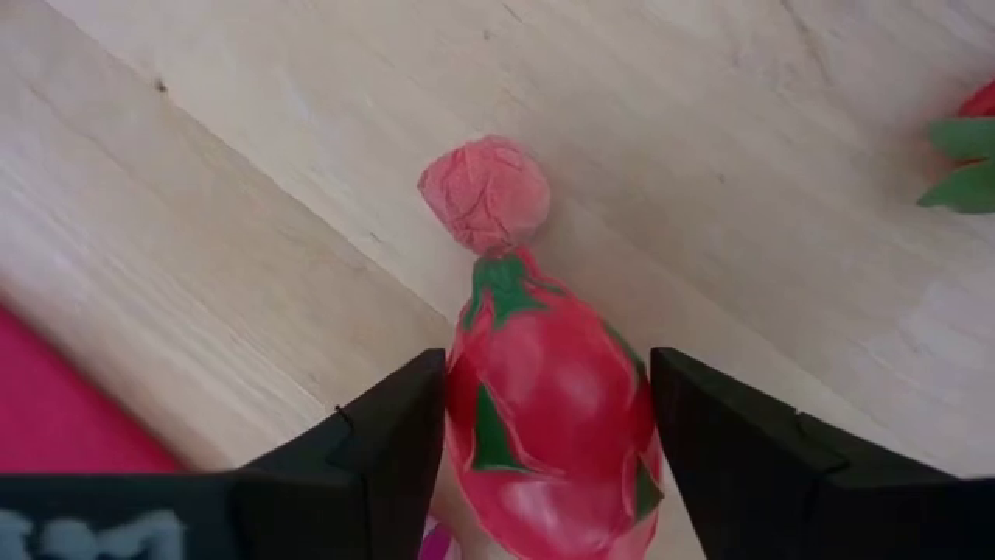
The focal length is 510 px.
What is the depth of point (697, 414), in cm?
8.4
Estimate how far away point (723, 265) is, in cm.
12.1
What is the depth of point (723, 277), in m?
0.121
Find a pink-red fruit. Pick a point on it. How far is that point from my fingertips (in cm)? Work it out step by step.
Where the fingertips would meet: pixel (548, 369), depth ~ 10.9 cm
Pink-red fruit: pixel (548, 416), depth ~ 8.7 cm
Ahead = object depth - fingertip depth = 8.7 - 10.9 = -2.2 cm
Right of the fingertips ~ -0.2 cm
Down from the fingertips ~ 0.4 cm
Total distance = sqrt(ahead**2 + right**2 + down**2) = sqrt((-2.2)**2 + (-0.2)**2 + 0.4**2) = 2.2 cm
